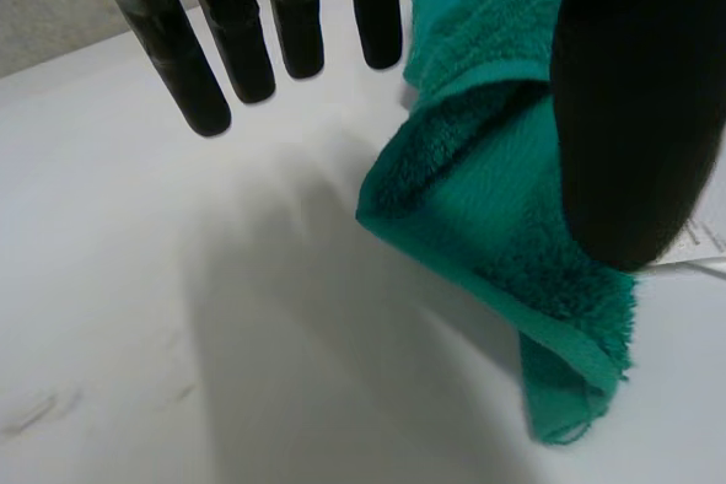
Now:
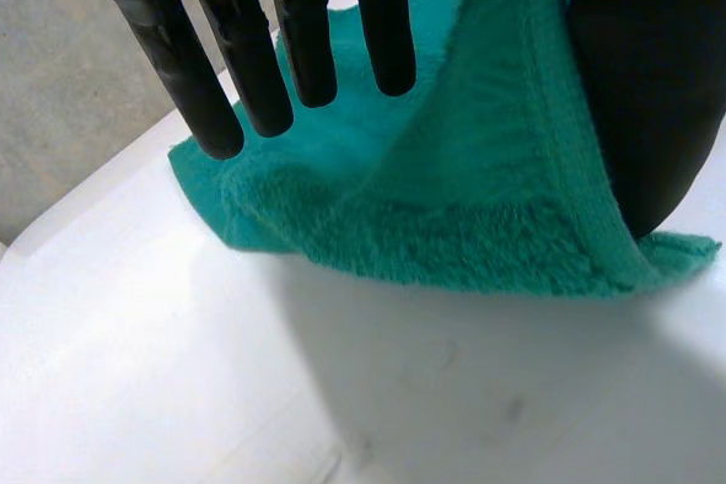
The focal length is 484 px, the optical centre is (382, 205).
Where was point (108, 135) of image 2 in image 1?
[19, 48]
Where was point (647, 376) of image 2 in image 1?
[274, 386]
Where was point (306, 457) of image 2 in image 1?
[31, 393]
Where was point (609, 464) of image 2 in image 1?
[216, 439]
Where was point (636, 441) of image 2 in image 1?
[241, 428]
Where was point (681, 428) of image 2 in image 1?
[270, 425]
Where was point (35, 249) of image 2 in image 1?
out of view
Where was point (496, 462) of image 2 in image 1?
[153, 423]
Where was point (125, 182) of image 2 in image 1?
[16, 104]
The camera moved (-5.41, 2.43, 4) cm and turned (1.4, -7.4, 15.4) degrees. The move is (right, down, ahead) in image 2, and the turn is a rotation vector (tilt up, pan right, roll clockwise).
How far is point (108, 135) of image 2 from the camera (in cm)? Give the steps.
Match in image 1: (19, 48)
Lens distortion: small
With the camera's turn undone = (19, 48) rotated by (-1.4, 7.4, -15.4) degrees = (86, 158)
Disparity in y = 158 - 135 = 23 px
Pixels from centre = 158 - 205 = -47 px
Depth = (focal length * move down - pixels from centre * move ahead) / disparity = (484 * 2.43 - (-47) * 4) / 23 = (1176.12 - (-188)) / 23 = 1364.12 / 23 = 59.3 cm
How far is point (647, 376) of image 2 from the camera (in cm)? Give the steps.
Match in image 1: (274, 386)
Lens distortion: small
With the camera's turn undone = (274, 386) rotated by (-1.4, 7.4, -15.4) degrees = (390, 411)
Disparity in x = 390 - 647 = -257 px
Pixels from centre = 390 - 382 = 8 px
Depth = (focal length * move right - pixels from centre * move ahead) / disparity = (484 * (-5.41) - 8 * 4) / (-257) = (-2618.44 - 32) / (-257) = -2650.44 / (-257) = 10.3 cm
